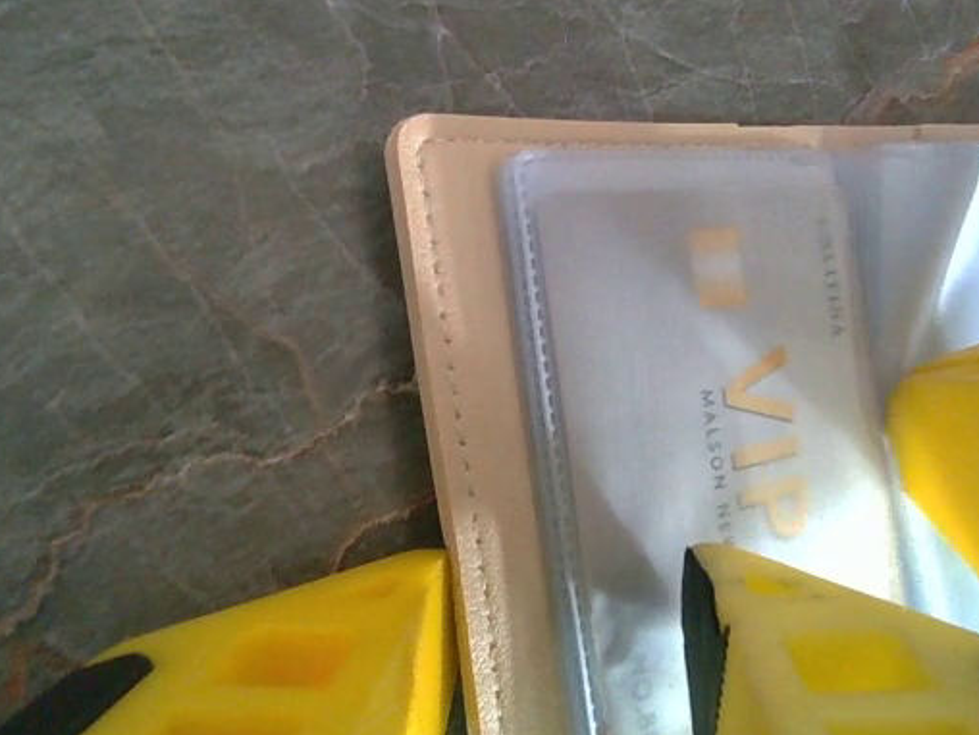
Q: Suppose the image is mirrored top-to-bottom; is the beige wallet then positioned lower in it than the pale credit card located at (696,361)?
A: yes
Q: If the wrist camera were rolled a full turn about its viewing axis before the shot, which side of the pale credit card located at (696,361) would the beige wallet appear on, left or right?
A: left
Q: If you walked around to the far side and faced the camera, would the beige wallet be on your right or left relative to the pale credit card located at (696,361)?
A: right
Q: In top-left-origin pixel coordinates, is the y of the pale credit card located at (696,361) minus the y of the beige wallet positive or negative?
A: positive
